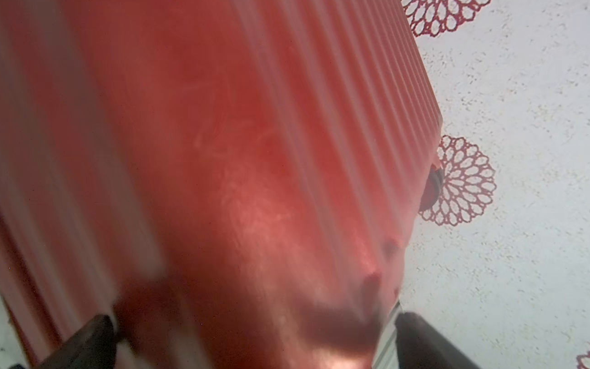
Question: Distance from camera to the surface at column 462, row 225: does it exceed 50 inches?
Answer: No.

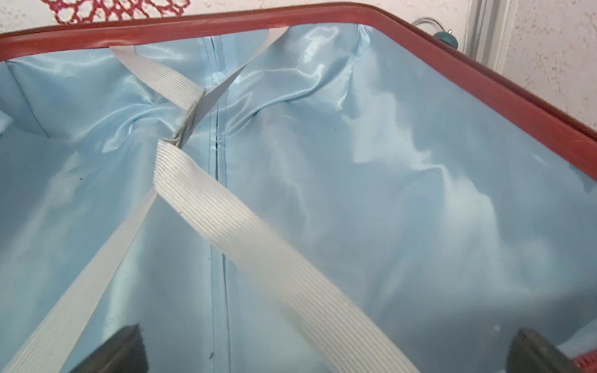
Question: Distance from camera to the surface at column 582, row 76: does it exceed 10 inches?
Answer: Yes.

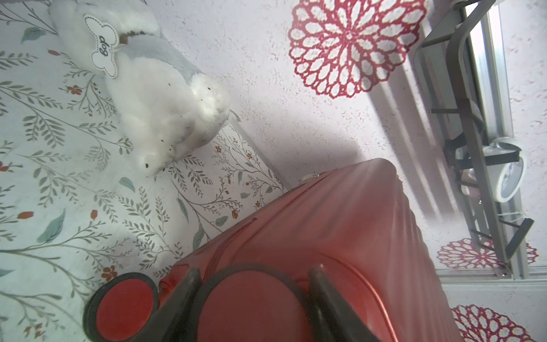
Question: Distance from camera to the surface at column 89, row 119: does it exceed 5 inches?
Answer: Yes.

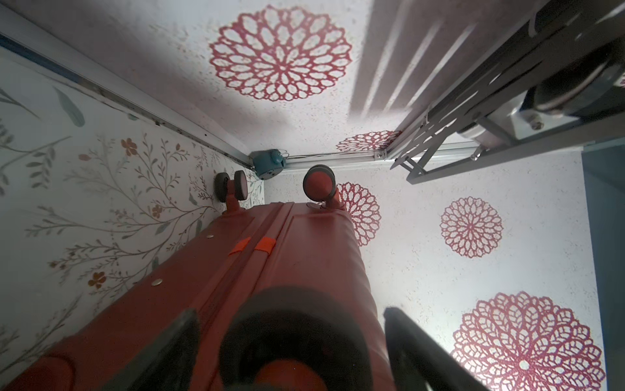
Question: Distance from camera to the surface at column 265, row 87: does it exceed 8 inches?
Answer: Yes.

